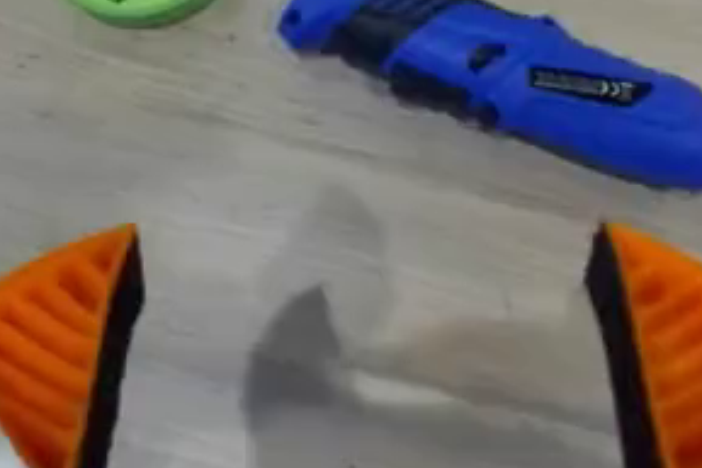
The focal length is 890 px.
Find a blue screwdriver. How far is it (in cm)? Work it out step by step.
Pixel: (521, 44)
Edges: (517, 140), (559, 26)
Apparent size = sqrt((559 - 517)^2 + (140 - 26)^2) = 121 px
Actual size ≈ 5.1 cm
Distance from the camera = focal length * actual size / apparent size = 890 * 5.1 / 121 = 37.5 cm
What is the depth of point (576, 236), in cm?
40.1
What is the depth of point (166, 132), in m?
0.413
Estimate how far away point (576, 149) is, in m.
0.376
